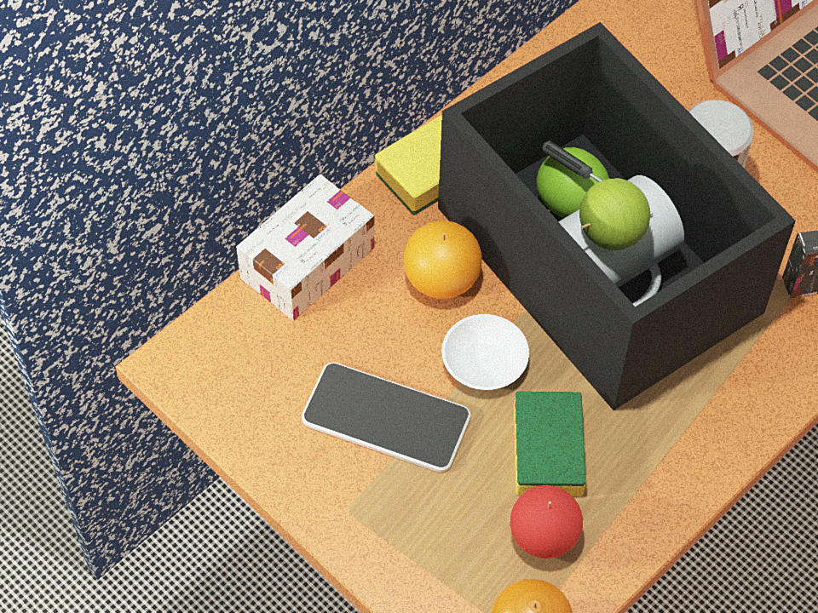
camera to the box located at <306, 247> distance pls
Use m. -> 1.86 meters
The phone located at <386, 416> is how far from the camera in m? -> 1.82 meters
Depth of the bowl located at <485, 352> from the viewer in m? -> 1.87 meters
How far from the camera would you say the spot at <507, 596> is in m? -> 1.67 meters
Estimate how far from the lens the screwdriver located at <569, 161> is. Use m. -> 1.87 meters
